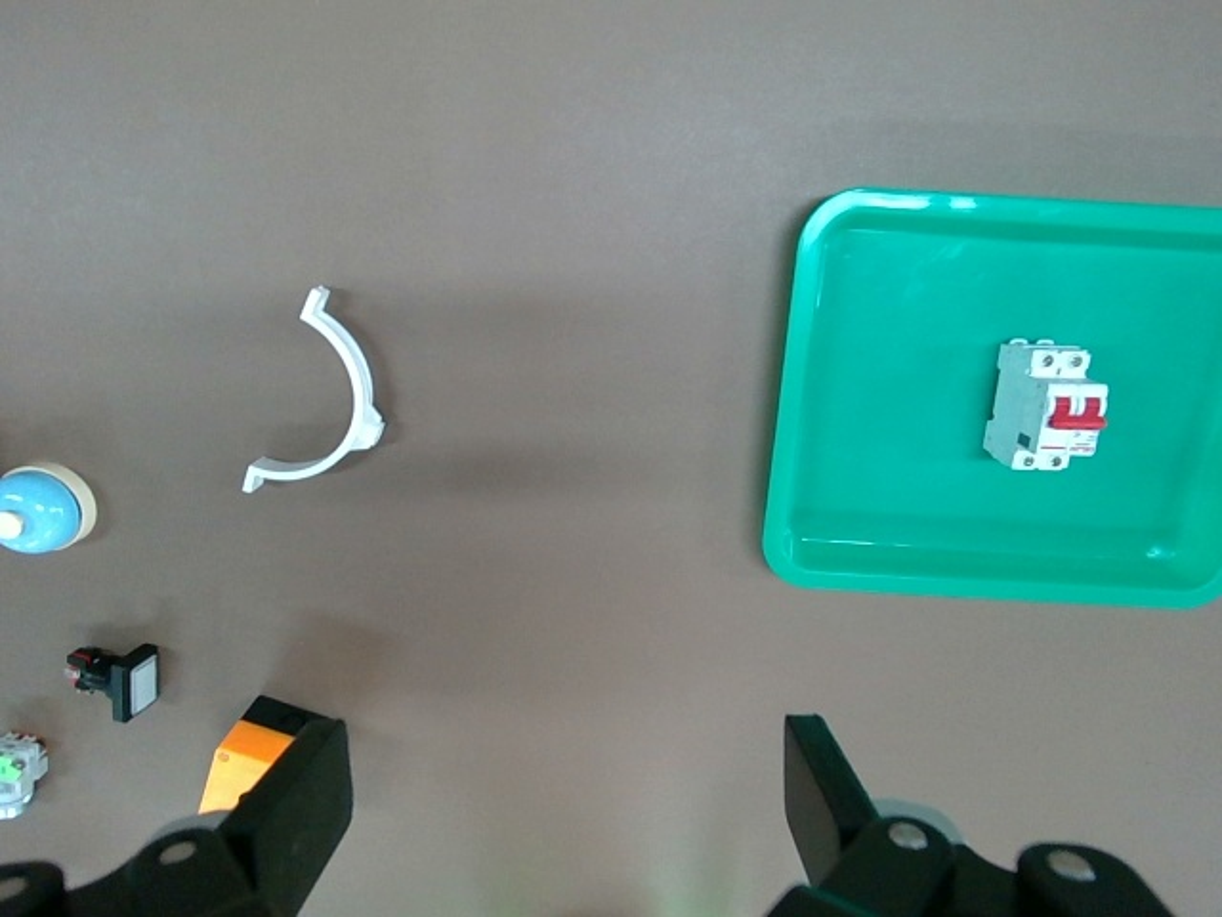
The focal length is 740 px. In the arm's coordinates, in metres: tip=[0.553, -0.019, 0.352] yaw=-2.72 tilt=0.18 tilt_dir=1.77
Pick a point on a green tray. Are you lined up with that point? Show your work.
Green tray: pixel (913, 281)
Going straight down, the gripper lands at: (614, 400)
Gap right in the image ≈ 0.194 m
Gap up in the image ≈ 0.078 m
Image right, in the arm's axes = (cos(yaw), sin(yaw)) = (cos(-2.72), sin(-2.72)) = (-0.912, -0.409)
Image up, in the arm's axes = (-sin(yaw), cos(yaw)) = (0.409, -0.912)
Move = gap right · image right + gap up · image up = 0.194 · (-0.912, -0.409) + 0.078 · (0.409, -0.912) = (-0.145, -0.150) m
Goal = tip + move = (0.553, -0.019) + (-0.145, -0.150) = (0.408, -0.169) m
Distance to move = √((-0.145)² + (-0.150)²) = 0.209 m
Lined up (within 0.02 m)? 0.209 ≥ 0.02, so no
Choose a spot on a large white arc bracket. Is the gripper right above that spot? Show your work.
Large white arc bracket: pixel (367, 425)
Going straight down, the gripper lands at: (614, 400)
Gap right in the image ≈ -0.166 m
Gap up in the image ≈ -0.013 m
Image right, in the arm's axes = (cos(yaw), sin(yaw)) = (cos(-2.72), sin(-2.72)) = (-0.912, -0.409)
Image up, in the arm's axes = (-sin(yaw), cos(yaw)) = (0.409, -0.912)
Move = gap right · image right + gap up · image up = -0.166 · (-0.912, -0.409) + (-0.013) · (0.409, -0.912) = (0.146, 0.080) m
Goal = tip + move = (0.553, -0.019) + (0.146, 0.080) = (0.699, 0.061) m
Distance to move = √(0.146² + 0.080²) = 0.166 m
Lined up (within 0.02 m)? 0.166 ≥ 0.02, so no
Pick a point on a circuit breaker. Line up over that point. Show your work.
Circuit breaker: pixel (1051, 411)
Going straight down, the gripper lands at: (614, 400)
Gap right in the image ≈ 0.259 m
Gap up in the image ≈ 0.006 m
Image right, in the arm's axes = (cos(yaw), sin(yaw)) = (cos(-2.72), sin(-2.72)) = (-0.912, -0.409)
Image up, in the arm's axes = (-sin(yaw), cos(yaw)) = (0.409, -0.912)
Move = gap right · image right + gap up · image up = 0.259 · (-0.912, -0.409) + 0.006 · (0.409, -0.912) = (-0.234, -0.111) m
Goal = tip + move = (0.553, -0.019) + (-0.234, -0.111) = (0.319, -0.130) m
Distance to move = √((-0.234)² + (-0.111)²) = 0.259 m
Lined up to begin with (within 0.02 m)? 0.259 ≥ 0.02, so no
